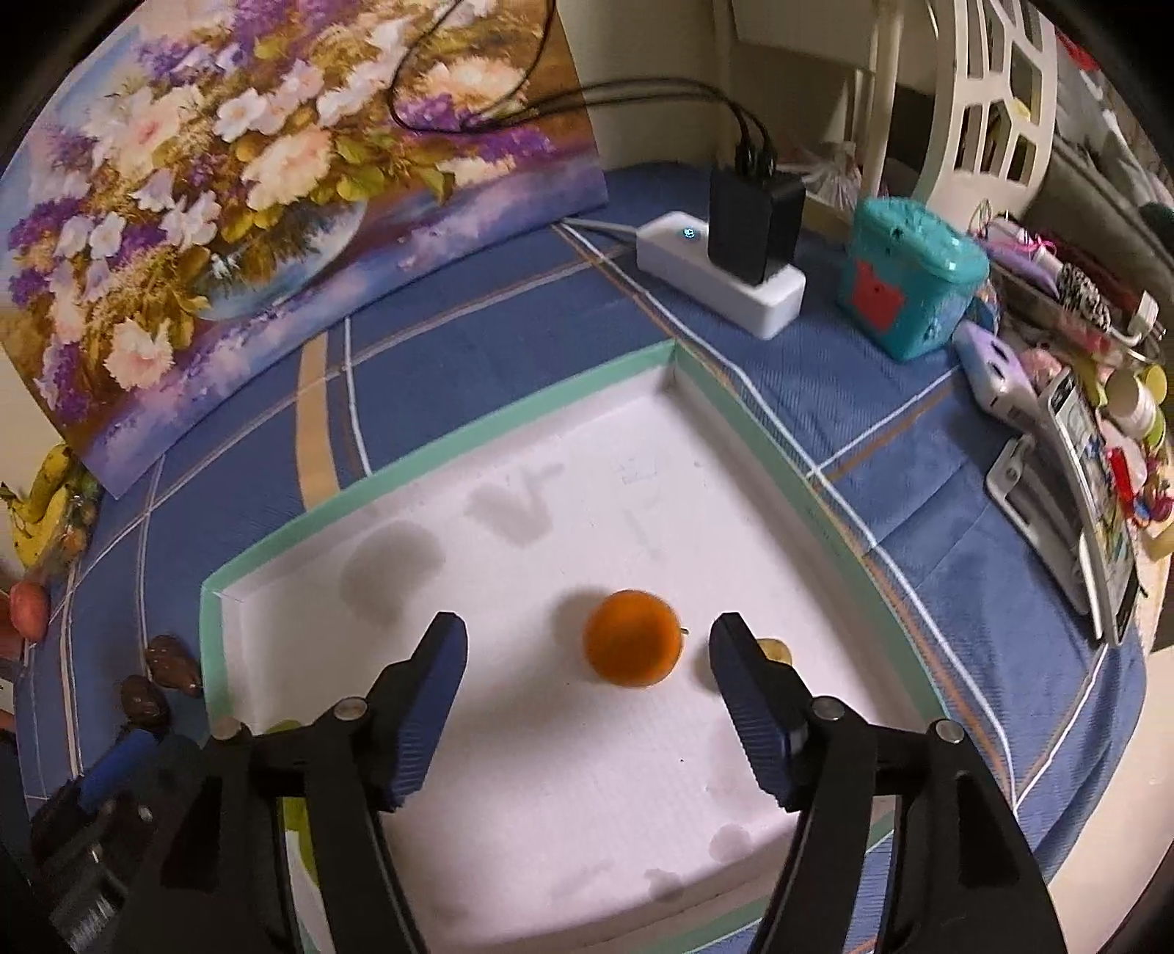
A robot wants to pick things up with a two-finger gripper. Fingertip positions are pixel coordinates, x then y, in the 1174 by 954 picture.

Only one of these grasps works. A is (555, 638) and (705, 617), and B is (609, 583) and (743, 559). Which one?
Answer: A

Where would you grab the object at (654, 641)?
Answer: [[561, 652], [704, 634]]

